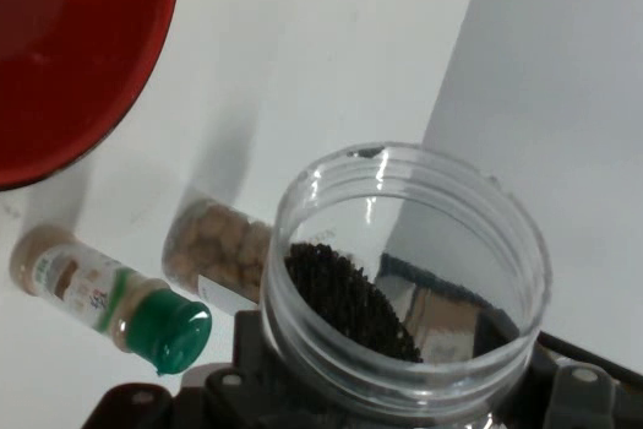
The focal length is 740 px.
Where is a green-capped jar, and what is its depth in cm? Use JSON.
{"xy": [119, 305], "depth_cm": 33.9}
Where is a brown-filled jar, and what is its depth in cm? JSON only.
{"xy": [222, 250], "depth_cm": 46.1}
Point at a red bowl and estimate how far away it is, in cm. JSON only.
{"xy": [1, 75], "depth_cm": 29.4}
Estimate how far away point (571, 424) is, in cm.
12.1
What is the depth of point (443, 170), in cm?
18.8
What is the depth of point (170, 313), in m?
0.331
